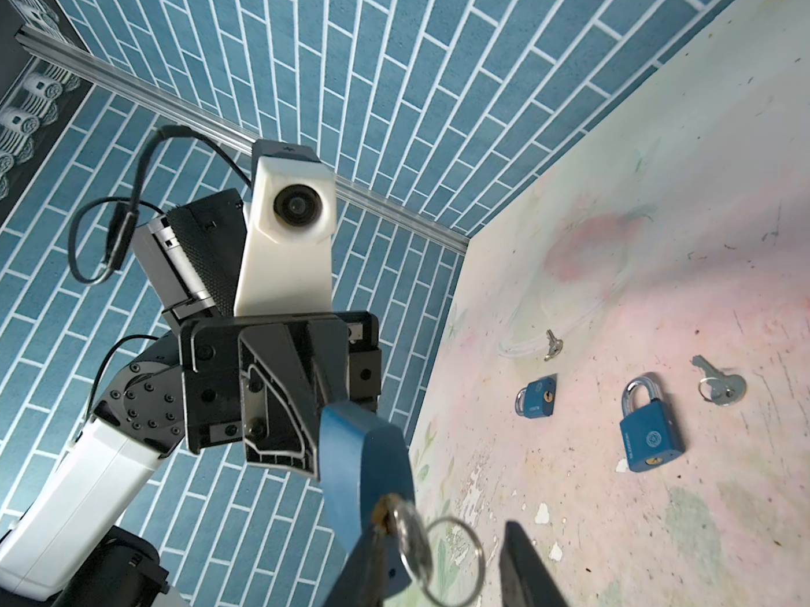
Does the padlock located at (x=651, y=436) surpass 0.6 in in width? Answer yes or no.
yes
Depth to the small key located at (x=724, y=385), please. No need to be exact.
10 in
